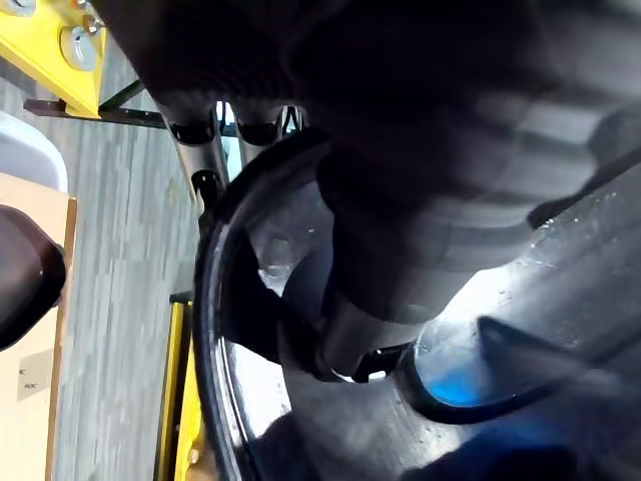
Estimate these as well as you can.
Which is closer to where the photo was taken from, the point at (546, 449) or the point at (428, 301)? Return JSON. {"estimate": "point at (428, 301)"}
Taking depth into account, what's the distance between the point at (496, 292) and the point at (305, 222)? In centimeters, please. Return JSON. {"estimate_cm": 8.7}
How far is the point at (570, 340) to the point at (428, 301)? In centimeters, please. Return JSON. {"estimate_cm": 10.0}
The point at (588, 229) is how far from the point at (246, 207)? In centimeters, please. Return JSON. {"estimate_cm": 13.7}
the camera and the point at (570, 340) more than 5.5 centimetres apart? Return JSON. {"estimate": true}
From this vantage point, how far off is the point at (305, 222)? In centimeters, please. Return JSON. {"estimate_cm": 10.6}
